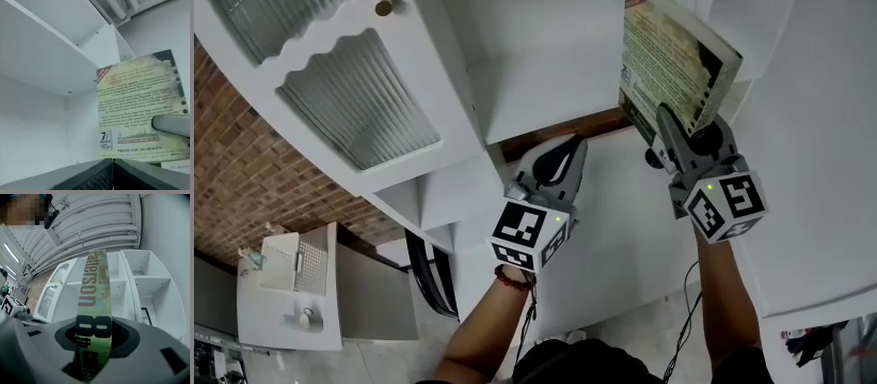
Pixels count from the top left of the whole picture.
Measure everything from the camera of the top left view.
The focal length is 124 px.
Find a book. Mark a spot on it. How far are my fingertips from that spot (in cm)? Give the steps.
Where the fingertips would meet: at (119, 155), depth: about 11.0 cm
Book: at (140, 107), depth: about 22.3 cm
Forward = object depth - fingertip depth = 22.3 - 11.0 = 11.3 cm
Right of the fingertips: about 4.5 cm
Down from the fingertips: about -3.7 cm
Straight-line distance = sqrt(forward^2 + right^2 + down^2) = sqrt(11.3^2 + 4.5^2 + (-3.7)^2) = 12.7 cm
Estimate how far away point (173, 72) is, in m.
0.213
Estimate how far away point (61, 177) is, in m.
0.068
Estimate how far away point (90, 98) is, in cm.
45.6
